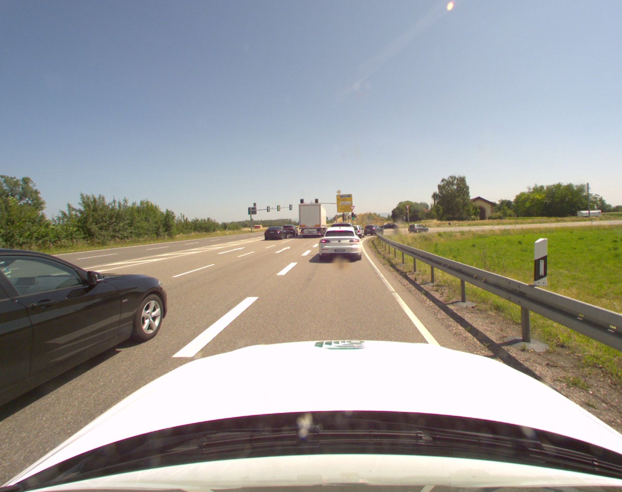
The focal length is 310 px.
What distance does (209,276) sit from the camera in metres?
9.74

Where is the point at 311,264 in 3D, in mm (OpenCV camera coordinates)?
(28, 686, 12188)

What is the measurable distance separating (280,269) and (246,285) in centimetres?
291

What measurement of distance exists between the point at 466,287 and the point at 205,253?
50.8 ft

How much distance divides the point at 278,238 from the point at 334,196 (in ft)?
69.5

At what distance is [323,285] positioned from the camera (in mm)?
7757

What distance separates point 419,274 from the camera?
362 inches

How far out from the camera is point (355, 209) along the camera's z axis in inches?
1936

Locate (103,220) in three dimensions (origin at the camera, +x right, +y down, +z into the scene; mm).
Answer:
(-18795, -2409, 29515)

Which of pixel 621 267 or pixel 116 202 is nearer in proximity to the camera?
pixel 621 267

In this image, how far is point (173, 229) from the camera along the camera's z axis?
41207 millimetres

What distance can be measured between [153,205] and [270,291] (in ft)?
119

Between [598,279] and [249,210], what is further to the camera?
[249,210]

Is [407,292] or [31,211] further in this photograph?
[31,211]

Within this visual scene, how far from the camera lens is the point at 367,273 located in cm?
942

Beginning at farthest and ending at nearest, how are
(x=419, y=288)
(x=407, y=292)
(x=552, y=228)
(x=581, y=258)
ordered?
(x=552, y=228) → (x=581, y=258) → (x=419, y=288) → (x=407, y=292)

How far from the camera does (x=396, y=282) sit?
7799 mm

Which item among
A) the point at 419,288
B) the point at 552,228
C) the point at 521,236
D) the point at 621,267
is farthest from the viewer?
the point at 552,228

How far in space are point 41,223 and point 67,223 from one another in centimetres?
298

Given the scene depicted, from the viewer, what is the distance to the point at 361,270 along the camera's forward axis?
1006cm

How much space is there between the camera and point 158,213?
1495 inches

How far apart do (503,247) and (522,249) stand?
292 centimetres

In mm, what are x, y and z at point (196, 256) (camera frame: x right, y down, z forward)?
(-5906, 504, 16633)
